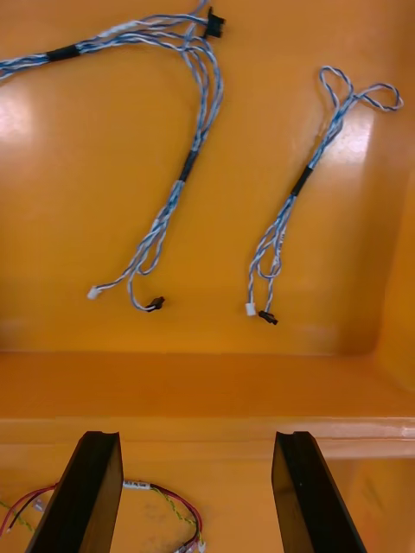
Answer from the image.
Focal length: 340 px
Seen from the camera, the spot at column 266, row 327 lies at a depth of 24.4 centimetres.
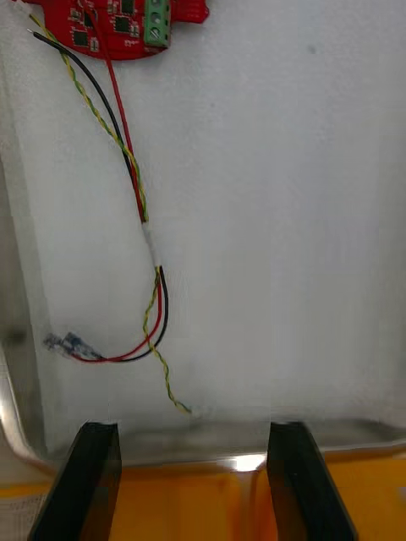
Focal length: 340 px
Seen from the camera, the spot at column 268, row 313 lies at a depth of 19.3 centimetres.
